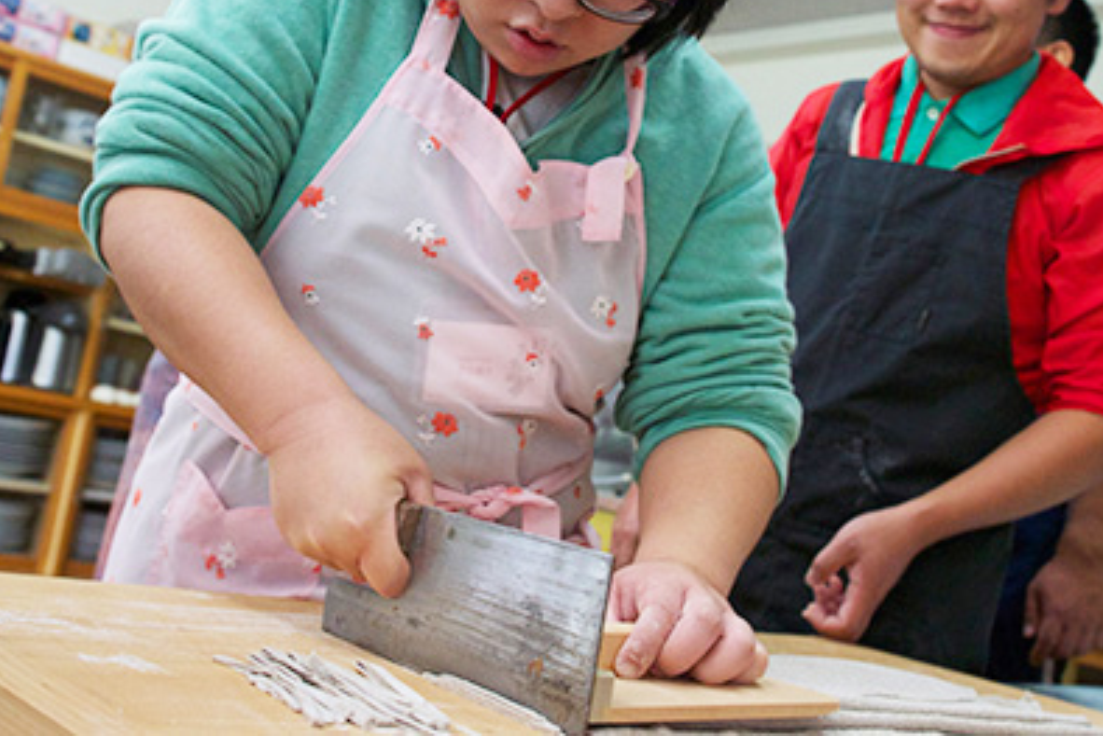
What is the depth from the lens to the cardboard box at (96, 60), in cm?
472.7
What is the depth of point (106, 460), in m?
4.820
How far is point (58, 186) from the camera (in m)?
4.750
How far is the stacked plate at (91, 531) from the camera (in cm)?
478.1
